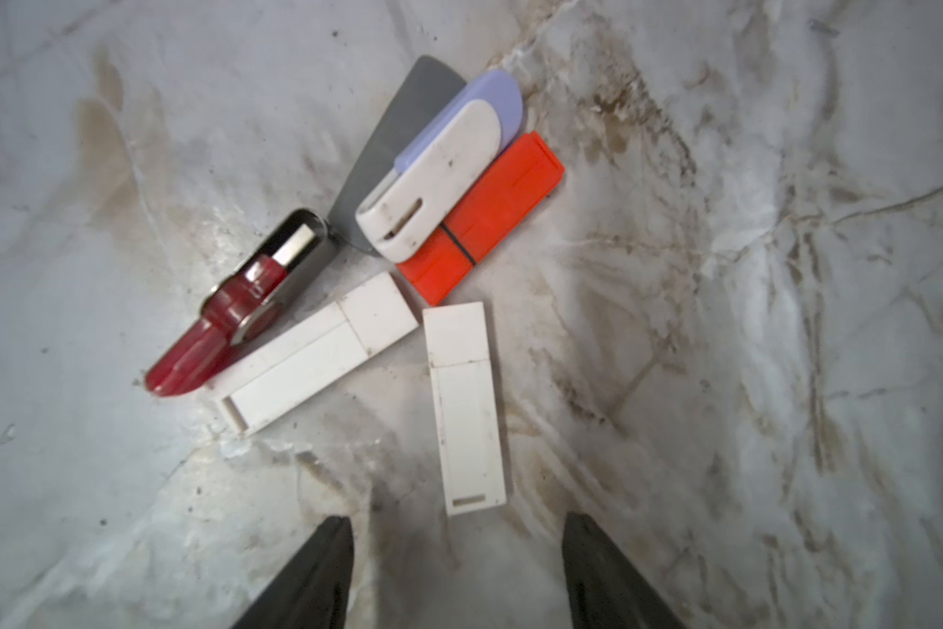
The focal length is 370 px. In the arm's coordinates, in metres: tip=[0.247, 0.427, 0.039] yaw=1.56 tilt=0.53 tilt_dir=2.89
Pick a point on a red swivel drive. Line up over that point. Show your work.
Red swivel drive: at (235, 320)
Spot straight below the gripper: (457, 513)
Offset right in the image ≈ -0.056 m
Offset up in the image ≈ 0.050 m
Image right, in the arm's axes = (cos(yaw), sin(yaw)) = (cos(1.56), sin(1.56)) = (0.011, 1.000)
Image up, in the arm's axes = (-sin(yaw), cos(yaw)) = (-1.000, 0.011)
Move = offset right × image right + offset up × image up = -0.056 × (0.011, 1.000) + 0.050 × (-1.000, 0.011) = (-0.051, -0.055) m
Goal = tip + move = (0.247, 0.427) + (-0.051, -0.055) = (0.196, 0.372) m
Length of the move = √((-0.051)² + (-0.055)²) = 0.075 m
Already lined up (within 0.02 m)? 0.075 ≥ 0.02, so no
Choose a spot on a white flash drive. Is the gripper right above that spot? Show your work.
White flash drive: at (468, 406)
Spot straight below the gripper: (457, 513)
Offset right in the image ≈ 0.003 m
Offset up in the image ≈ 0.029 m
Image right, in the arm's axes = (cos(yaw), sin(yaw)) = (cos(1.56), sin(1.56)) = (0.011, 1.000)
Image up, in the arm's axes = (-sin(yaw), cos(yaw)) = (-1.000, 0.011)
Move = offset right × image right + offset up × image up = 0.003 × (0.011, 1.000) + 0.029 × (-1.000, 0.011) = (-0.029, 0.003) m
Goal = tip + move = (0.247, 0.427) + (-0.029, 0.003) = (0.218, 0.430) m
Length of the move = √((-0.029)² + 0.003²) = 0.029 m
Lined up (within 0.02 m)? 0.029 ≥ 0.02, so no
